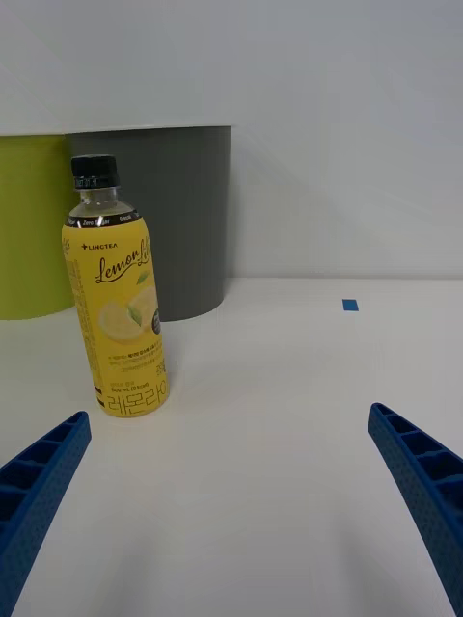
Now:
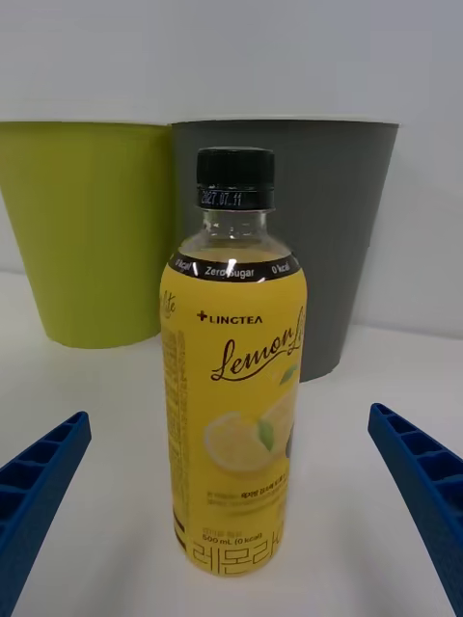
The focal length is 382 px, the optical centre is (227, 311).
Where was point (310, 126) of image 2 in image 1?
[159, 132]
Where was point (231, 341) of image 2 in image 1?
[103, 259]
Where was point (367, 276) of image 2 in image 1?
[241, 237]
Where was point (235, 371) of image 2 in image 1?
[108, 276]
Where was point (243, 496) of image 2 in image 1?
[129, 356]
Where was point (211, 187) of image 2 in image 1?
[81, 177]
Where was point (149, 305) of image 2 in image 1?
[70, 276]
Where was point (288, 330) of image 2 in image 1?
[135, 251]
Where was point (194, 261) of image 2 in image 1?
[77, 219]
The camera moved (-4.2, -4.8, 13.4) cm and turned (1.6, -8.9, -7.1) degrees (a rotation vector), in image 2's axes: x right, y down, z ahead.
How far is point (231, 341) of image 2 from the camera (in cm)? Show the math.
In image 1: (103, 259)
Lens distortion: small
Without the rotation = (103, 259) rotated by (-1.6, 8.9, 7.1) degrees = (172, 261)
Parallax in y = 261 − 341 = -80 px
Pixels from centre = 261 − 311 = -50 px
Depth = (focal length × move down − pixels from centre × move ahead) / parallax = (382 × (-4.8) − (-50) × 13.4) / (-80) = (-1833.6 − (-670)) / (-80) = -1163.6 / (-80) = 14.5 cm
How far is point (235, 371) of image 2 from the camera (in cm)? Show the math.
In image 1: (108, 276)
Lens distortion: small
Without the rotation = (108, 276) rotated by (-1.6, 8.9, 7.1) degrees = (175, 277)
Parallax in y = 277 − 371 = -94 px
Pixels from centre = 277 − 311 = -34 px
Depth = (focal length × move down − pixels from centre × move ahead) / parallax = (382 × (-4.8) − (-34) × 13.4) / (-94) = (-1833.6 − (-455.6)) / (-94) = -1378 / (-94) = 14.7 cm
